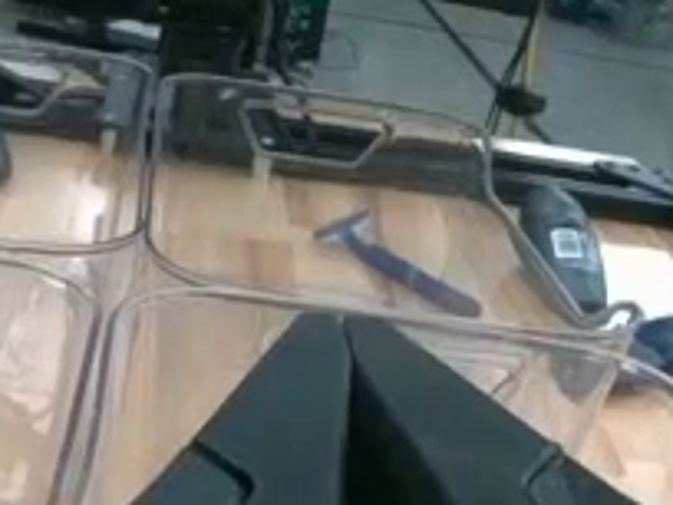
viewer distance to the surface at (70, 14) ... 109 cm.
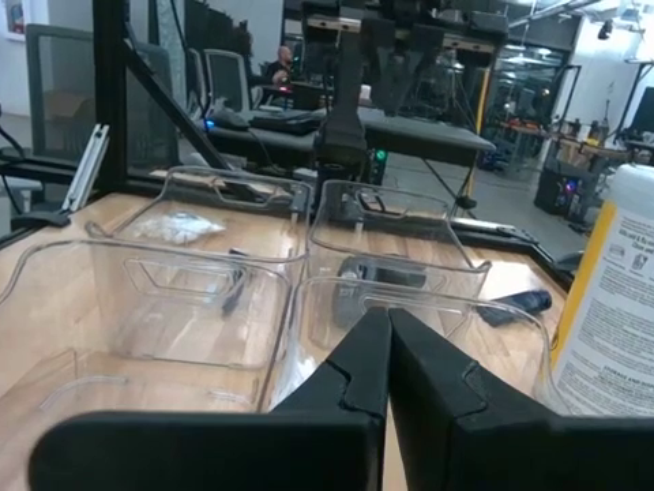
viewer distance to the surface at (631, 199) ... 30 cm.
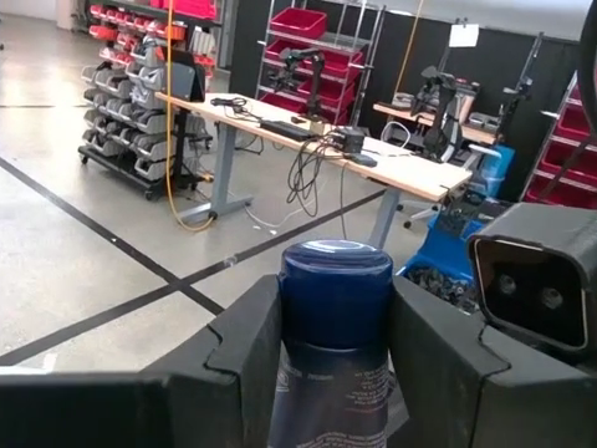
viewer distance to the surface at (481, 51) ... 384 cm.
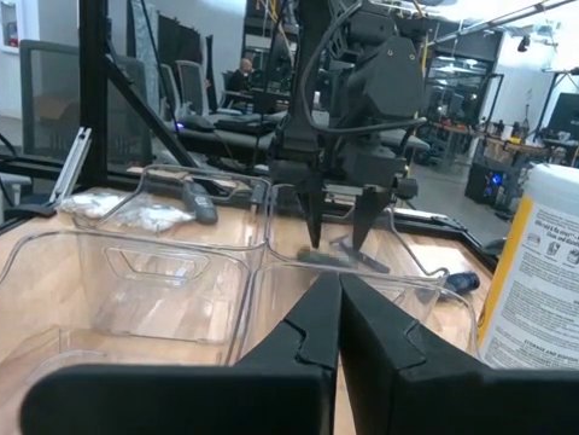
viewer distance to the surface at (252, 125) ... 123 cm.
